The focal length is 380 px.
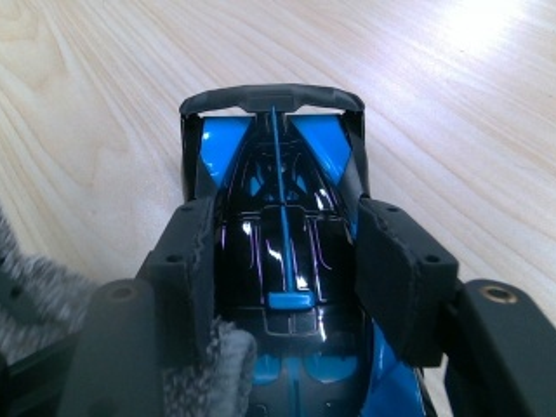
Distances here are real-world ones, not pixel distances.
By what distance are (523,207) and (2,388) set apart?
0.582 feet

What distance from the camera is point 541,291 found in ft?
0.45

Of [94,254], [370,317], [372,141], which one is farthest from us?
[372,141]

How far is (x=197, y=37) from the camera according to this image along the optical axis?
0.23 meters

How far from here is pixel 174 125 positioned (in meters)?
0.18

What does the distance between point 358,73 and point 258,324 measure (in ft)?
0.55

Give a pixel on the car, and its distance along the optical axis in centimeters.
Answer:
[280,174], 10.9 centimeters

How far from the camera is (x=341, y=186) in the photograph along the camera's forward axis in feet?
0.36

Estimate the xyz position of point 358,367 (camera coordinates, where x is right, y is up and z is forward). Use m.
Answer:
(0.017, -0.034, 0.083)

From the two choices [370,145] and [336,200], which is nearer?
[336,200]

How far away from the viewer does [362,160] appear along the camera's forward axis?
124 millimetres

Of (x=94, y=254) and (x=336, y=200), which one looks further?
(x=94, y=254)

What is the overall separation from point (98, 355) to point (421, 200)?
0.14 meters

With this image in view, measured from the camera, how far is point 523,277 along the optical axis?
14.0 cm

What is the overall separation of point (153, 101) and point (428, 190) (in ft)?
0.45

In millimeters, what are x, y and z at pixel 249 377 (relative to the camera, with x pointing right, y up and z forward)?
(-6, -37, 81)

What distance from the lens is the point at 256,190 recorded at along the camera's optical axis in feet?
0.34

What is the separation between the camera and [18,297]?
0.10 m
